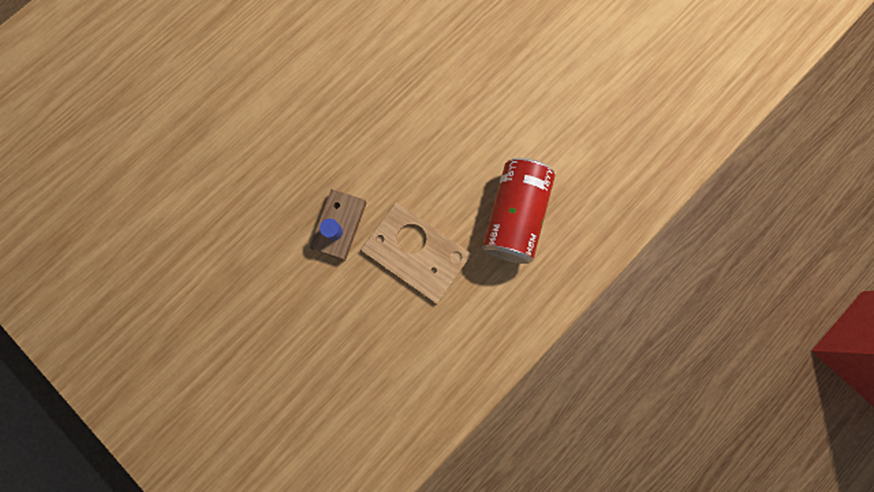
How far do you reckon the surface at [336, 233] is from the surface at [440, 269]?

Roughly 6 inches.

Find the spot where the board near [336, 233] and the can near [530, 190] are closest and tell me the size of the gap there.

Roughly 6 inches.

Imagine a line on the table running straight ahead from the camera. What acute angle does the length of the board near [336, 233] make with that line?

Roughly 18 deg.

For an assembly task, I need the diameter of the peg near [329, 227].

Roughly 1 inch.

